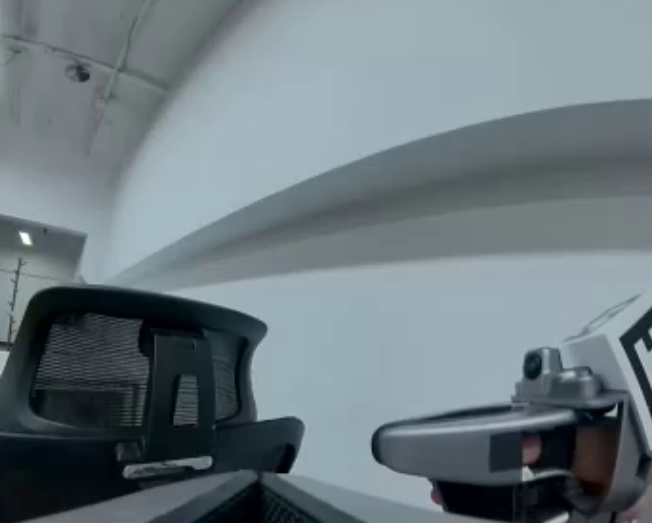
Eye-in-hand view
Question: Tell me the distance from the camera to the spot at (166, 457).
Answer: Approximately 15.9 cm

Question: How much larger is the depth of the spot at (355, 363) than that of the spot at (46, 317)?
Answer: Approximately 75.6 cm

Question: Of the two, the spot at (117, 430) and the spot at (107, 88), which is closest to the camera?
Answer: The spot at (117, 430)

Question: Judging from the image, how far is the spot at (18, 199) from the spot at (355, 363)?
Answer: Approximately 397.7 cm

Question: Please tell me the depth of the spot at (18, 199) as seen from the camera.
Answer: Approximately 224.6 cm

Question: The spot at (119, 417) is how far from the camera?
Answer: Approximately 18.2 cm

